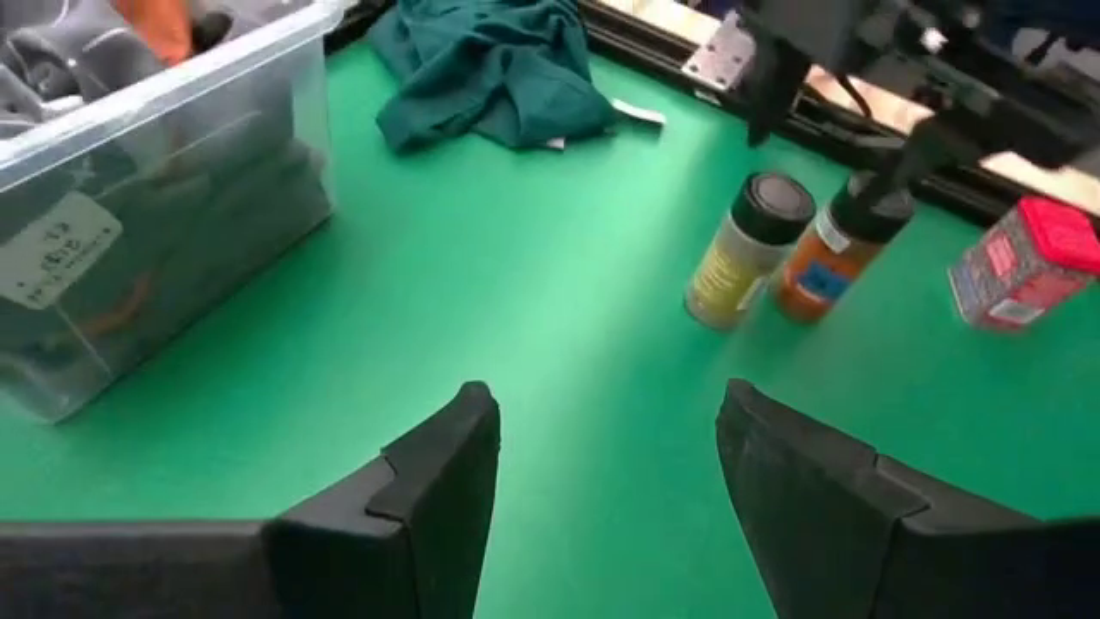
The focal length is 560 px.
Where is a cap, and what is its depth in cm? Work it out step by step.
Position in the image: (774, 208)
Edges: (741, 193), (807, 226)
Apparent size = √((807 - 741)² + (226 - 193)²) = 74 px
Real size ≈ 4.1 cm
Distance = focal length × real size / apparent size = 560 × 4.1 / 74 = 31.0 cm
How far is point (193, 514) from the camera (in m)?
0.27
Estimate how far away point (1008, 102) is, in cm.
20.3
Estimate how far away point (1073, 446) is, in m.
0.38
